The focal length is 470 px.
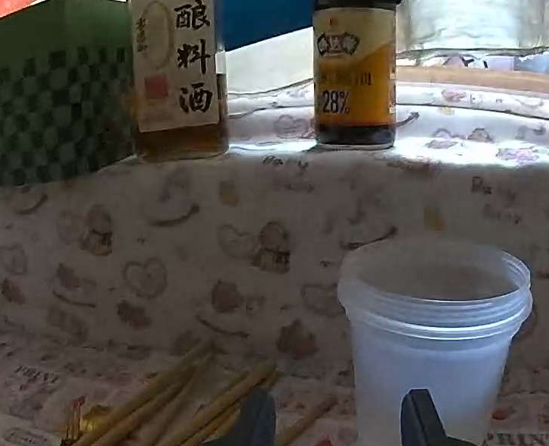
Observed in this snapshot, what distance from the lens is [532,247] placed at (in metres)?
0.265

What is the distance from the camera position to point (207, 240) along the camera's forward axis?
317 millimetres

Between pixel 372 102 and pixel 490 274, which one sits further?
pixel 372 102

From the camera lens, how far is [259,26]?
339 mm

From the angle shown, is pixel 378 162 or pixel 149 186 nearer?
pixel 378 162

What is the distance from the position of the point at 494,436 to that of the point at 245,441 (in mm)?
205

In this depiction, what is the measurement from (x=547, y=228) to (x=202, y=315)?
24.6 centimetres

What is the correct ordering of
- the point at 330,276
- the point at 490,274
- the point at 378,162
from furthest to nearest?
the point at 330,276, the point at 378,162, the point at 490,274

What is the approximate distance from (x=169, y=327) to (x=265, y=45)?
0.747 ft

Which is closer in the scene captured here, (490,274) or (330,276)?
(490,274)

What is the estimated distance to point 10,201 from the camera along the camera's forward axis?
34.5 centimetres

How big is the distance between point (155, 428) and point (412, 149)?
248mm

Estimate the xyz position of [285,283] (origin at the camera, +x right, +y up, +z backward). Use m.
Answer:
(0.007, -0.041, -0.313)

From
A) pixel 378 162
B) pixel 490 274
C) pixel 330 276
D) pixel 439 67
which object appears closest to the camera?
pixel 490 274

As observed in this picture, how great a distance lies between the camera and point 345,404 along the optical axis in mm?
275

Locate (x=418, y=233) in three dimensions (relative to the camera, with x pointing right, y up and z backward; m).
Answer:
(0.091, -0.006, -0.283)

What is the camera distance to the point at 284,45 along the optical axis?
1.130ft

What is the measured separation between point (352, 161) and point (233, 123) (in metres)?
0.155

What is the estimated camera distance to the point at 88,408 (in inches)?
11.09

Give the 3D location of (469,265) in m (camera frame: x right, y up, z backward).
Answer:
(0.109, -0.023, -0.245)

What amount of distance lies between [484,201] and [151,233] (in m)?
0.224

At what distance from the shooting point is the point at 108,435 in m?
0.247

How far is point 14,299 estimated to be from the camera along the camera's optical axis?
37.5 cm
